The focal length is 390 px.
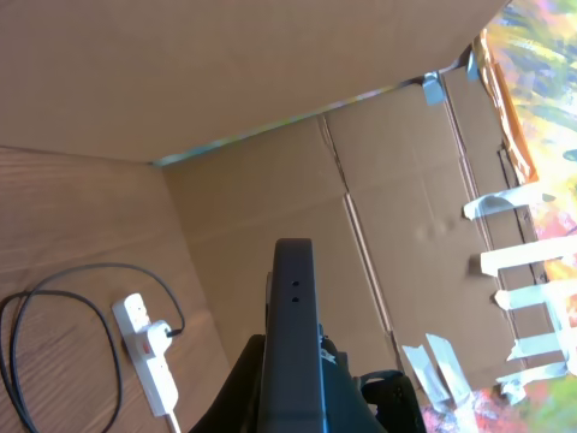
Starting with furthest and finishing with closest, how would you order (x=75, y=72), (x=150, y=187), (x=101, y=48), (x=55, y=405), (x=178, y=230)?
(x=178, y=230)
(x=150, y=187)
(x=55, y=405)
(x=75, y=72)
(x=101, y=48)

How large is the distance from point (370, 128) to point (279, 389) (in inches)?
37.89

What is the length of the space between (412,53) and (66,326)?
730mm

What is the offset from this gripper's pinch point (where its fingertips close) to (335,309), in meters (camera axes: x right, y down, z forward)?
(0.123, 0.208, 0.919)

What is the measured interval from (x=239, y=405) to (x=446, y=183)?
1003mm

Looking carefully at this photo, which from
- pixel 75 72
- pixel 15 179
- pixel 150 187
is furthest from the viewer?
pixel 150 187

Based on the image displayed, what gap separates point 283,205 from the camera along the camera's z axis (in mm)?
1002

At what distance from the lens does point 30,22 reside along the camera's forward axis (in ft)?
1.001

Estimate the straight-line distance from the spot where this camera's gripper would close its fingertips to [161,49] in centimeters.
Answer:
40.4

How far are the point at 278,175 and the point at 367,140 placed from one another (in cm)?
24.0

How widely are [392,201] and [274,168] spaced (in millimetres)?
309

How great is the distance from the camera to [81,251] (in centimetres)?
60.9

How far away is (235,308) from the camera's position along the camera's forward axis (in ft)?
3.400

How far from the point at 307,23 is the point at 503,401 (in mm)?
1062

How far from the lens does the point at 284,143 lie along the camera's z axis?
3.247ft

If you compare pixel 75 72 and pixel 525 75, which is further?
pixel 525 75

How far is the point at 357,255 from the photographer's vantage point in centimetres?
99.9

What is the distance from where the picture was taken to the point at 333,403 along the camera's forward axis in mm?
62

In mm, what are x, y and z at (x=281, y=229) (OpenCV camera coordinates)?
(-16, 32, 1007)

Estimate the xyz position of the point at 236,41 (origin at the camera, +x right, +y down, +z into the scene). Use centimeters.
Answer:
(-5.9, -20.0, 44.7)

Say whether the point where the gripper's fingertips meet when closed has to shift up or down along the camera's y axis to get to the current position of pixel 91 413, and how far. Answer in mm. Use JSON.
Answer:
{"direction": "down", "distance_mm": 228}

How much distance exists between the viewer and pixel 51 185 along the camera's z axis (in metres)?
0.591

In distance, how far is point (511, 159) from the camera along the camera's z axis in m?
0.955

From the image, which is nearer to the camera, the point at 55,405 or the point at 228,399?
the point at 228,399

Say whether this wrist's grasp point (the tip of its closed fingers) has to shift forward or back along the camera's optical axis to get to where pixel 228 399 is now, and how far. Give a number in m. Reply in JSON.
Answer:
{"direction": "back", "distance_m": 0.032}

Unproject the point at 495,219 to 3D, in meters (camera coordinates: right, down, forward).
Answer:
(0.525, 0.007, 0.971)
